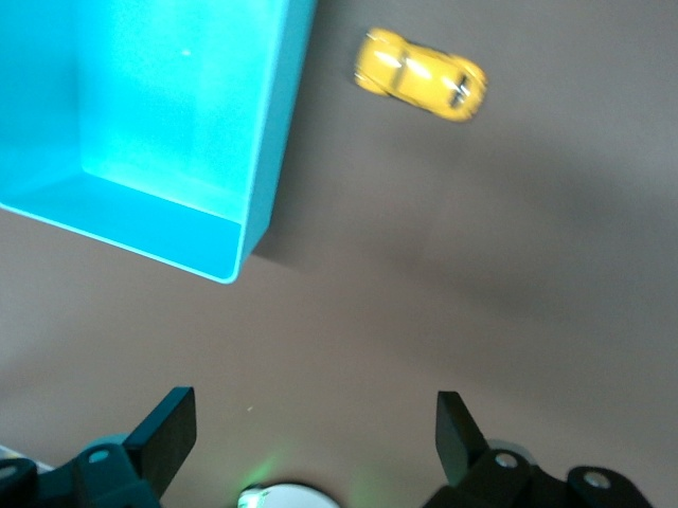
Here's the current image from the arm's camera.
Question: What's the left-right and up-down distance between where the gripper is pointing and the turquoise bin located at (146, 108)?
Options: 7.3 in left; 7.5 in up | 7.3 in left; 7.5 in down | 7.3 in right; 7.5 in up | 7.3 in right; 7.5 in down
Answer: 7.3 in left; 7.5 in up

Question: How far are the gripper fingertips from the yellow car?
Options: 36.6 in | 19.8 in | 10.7 in
Answer: 10.7 in

Question: What depth does the camera see the turquoise bin at?
Options: 16.1 in | 8.9 in
Answer: 16.1 in

